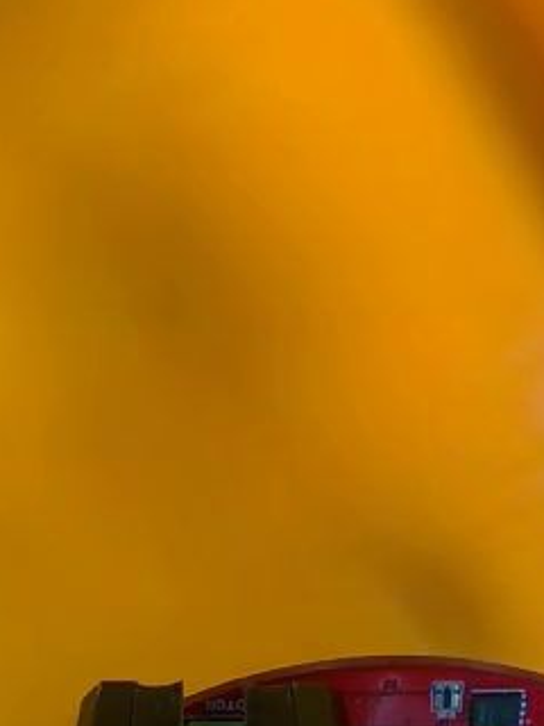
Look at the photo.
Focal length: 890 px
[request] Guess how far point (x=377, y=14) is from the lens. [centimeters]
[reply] Roughly 13.9 cm from the viewpoint.
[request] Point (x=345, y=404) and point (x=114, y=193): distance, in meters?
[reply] Just about 0.059 m.
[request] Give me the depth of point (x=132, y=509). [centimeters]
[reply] Looks like 18.0 cm.
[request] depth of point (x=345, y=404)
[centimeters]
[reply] It's about 17.2 cm away.
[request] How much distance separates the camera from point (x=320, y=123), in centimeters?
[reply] It's about 14.6 cm away.
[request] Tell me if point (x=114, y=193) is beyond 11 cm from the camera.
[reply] yes
